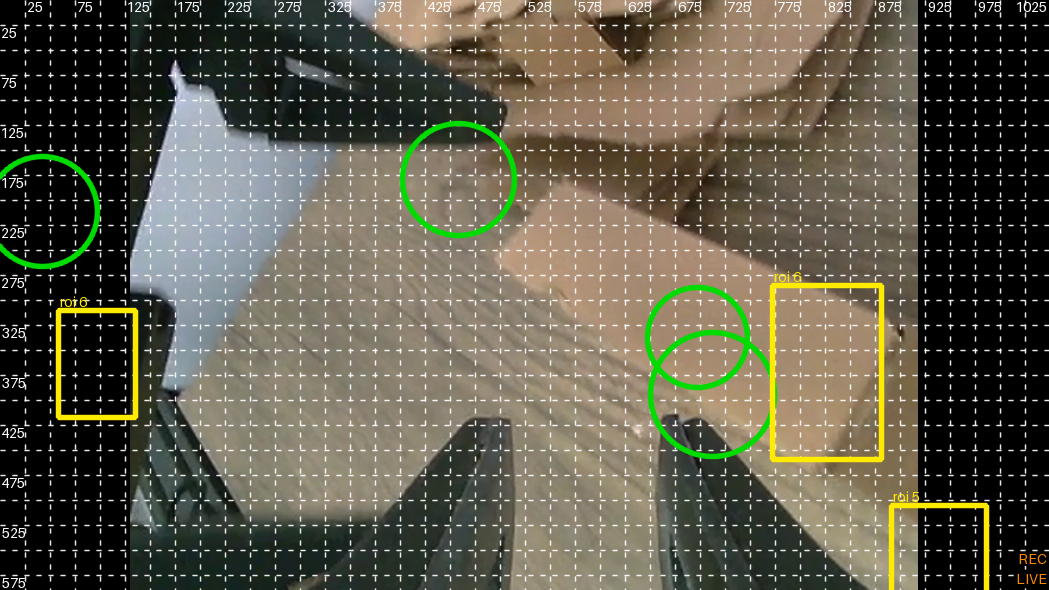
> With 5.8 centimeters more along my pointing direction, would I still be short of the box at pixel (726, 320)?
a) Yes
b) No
a
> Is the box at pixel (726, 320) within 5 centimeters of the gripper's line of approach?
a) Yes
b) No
b
